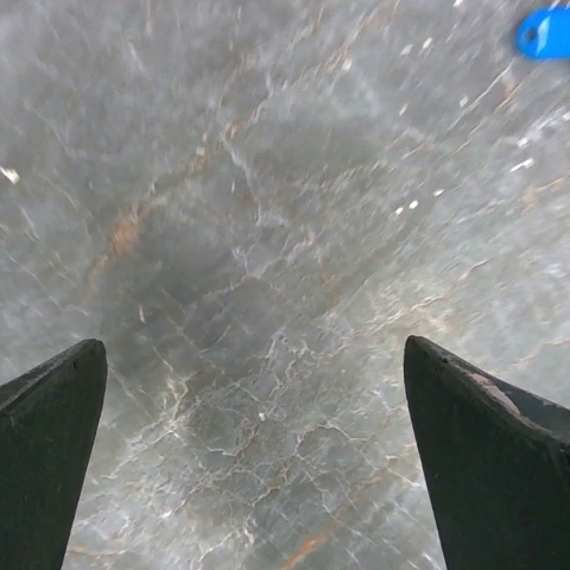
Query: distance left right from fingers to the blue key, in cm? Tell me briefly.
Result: Just about 14.1 centimeters to the right.
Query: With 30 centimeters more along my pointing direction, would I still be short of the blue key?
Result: No.
